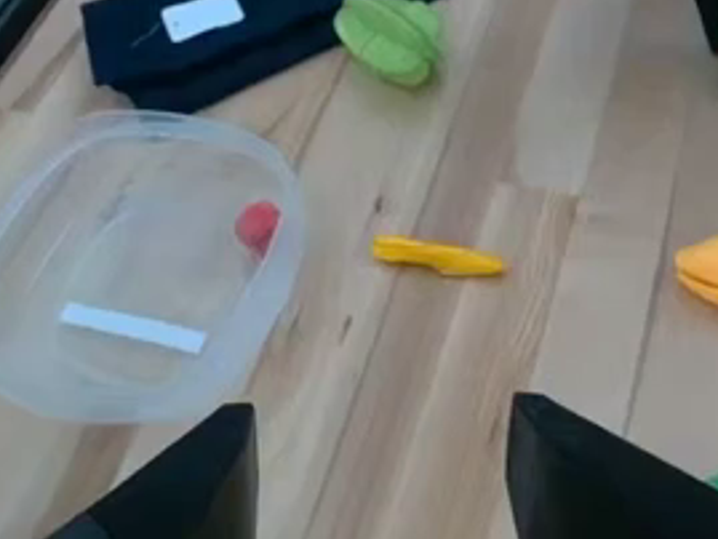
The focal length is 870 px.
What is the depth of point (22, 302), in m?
0.49
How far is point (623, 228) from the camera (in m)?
0.44
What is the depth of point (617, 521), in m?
0.07
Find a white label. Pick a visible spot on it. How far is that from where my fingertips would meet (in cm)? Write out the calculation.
Where the fingertips would meet: at (377, 438), depth ≈ 11.0 cm
White label: at (209, 12), depth ≈ 58.0 cm
Forward = object depth - fingertip depth = 58.0 - 11.0 = 47.0 cm
Right of the fingertips ≈ -6.9 cm
Down from the fingertips ≈ -20.4 cm
Total distance = sqrt(forward^2 + right^2 + down^2) = sqrt(47.0^2 + (-6.9)^2 + (-20.4)^2) = 51.7 cm
